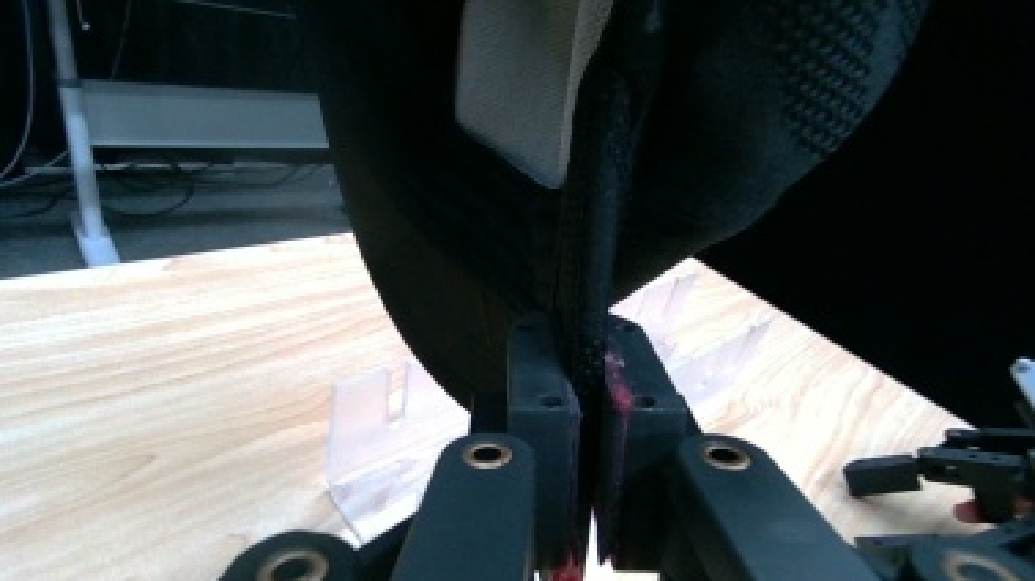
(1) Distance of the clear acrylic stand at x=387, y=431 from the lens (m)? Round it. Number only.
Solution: 0.29
